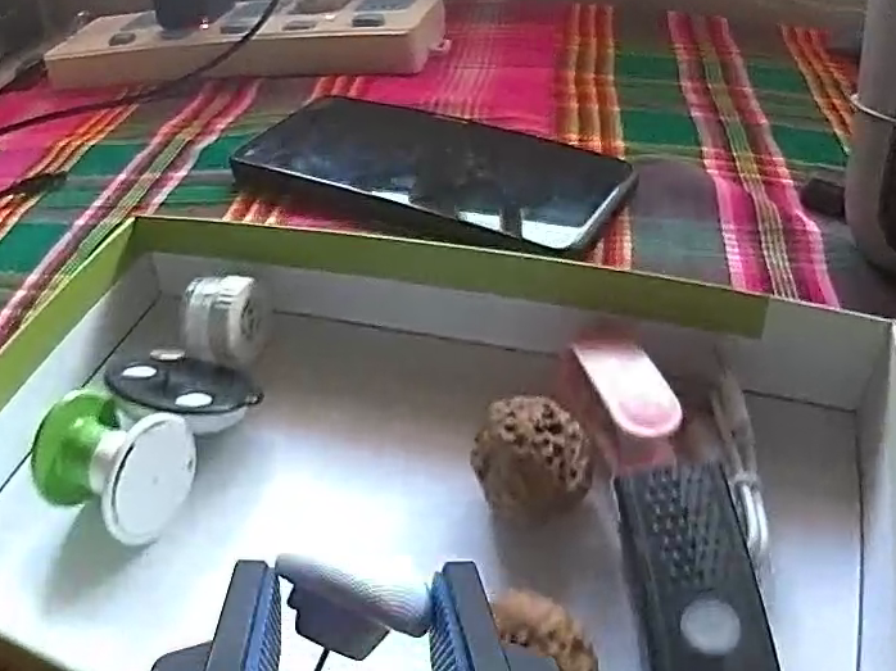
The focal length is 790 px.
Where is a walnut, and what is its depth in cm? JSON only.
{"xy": [533, 456], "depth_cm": 17.7}
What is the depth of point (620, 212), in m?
0.28
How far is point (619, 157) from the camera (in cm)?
31.4
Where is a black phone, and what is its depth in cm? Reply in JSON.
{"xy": [390, 166], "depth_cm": 31.1}
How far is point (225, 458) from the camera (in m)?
0.22
